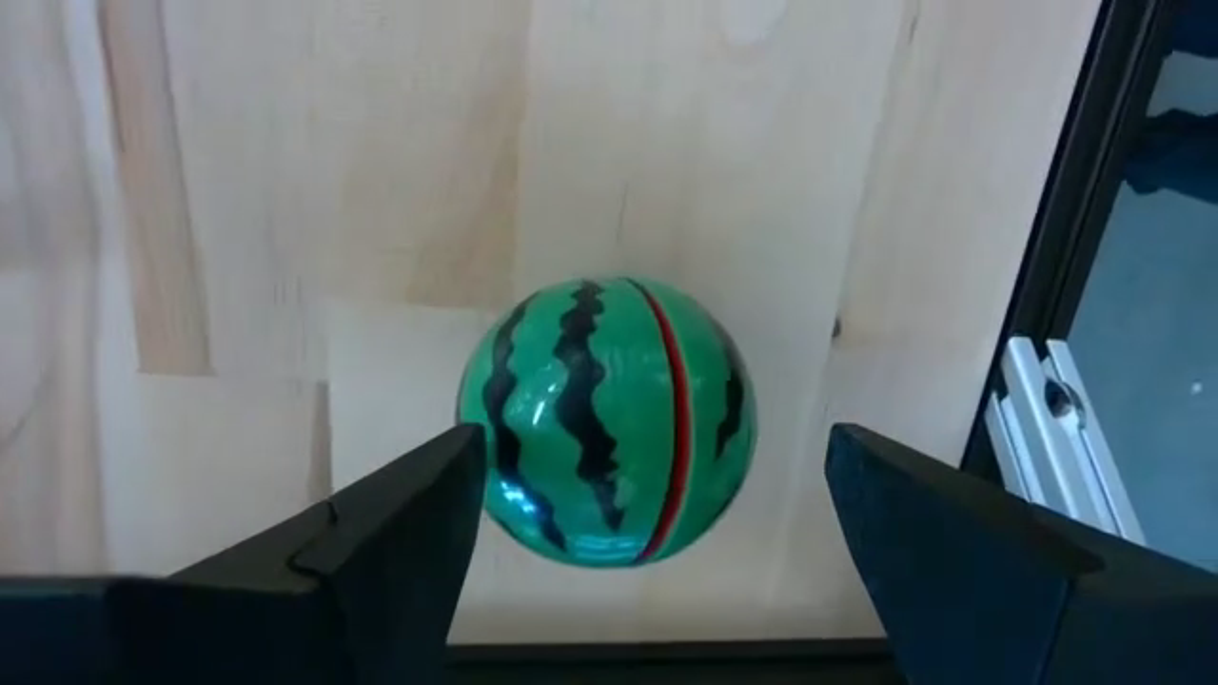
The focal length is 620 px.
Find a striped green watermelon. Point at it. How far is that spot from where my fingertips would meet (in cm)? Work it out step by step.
Where the fingertips would meet: pixel (671, 455), depth: about 11.0 cm
Striped green watermelon: pixel (606, 389), depth: about 11.1 cm
Forward = object depth - fingertip depth = 11.1 - 11.0 = 0.1 cm
Right of the fingertips: about -1.2 cm
Down from the fingertips: about -1.2 cm
Straight-line distance = sqrt(forward^2 + right^2 + down^2) = sqrt(0.1^2 + (-1.2)^2 + (-1.2)^2) = 1.7 cm
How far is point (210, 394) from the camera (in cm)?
15.7
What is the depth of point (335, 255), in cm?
15.0
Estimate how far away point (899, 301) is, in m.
0.174
